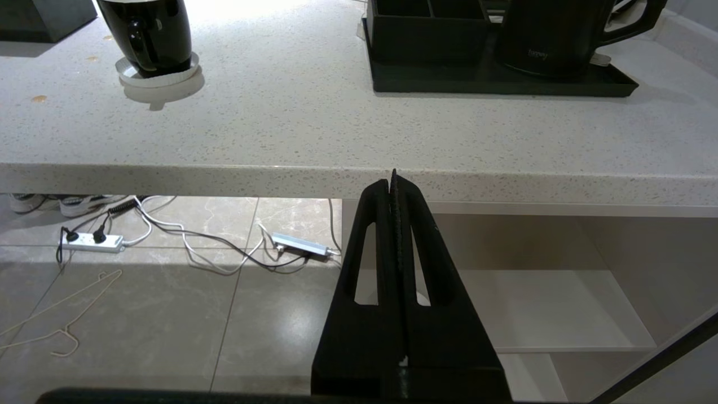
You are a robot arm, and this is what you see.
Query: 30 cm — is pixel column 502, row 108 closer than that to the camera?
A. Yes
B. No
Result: B
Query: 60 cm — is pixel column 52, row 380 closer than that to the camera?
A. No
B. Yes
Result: A
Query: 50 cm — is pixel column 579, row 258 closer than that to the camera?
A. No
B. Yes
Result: A
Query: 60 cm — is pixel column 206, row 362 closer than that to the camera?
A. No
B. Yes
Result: A
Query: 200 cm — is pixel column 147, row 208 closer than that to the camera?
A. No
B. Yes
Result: B
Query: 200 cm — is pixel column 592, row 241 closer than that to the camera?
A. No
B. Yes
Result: B
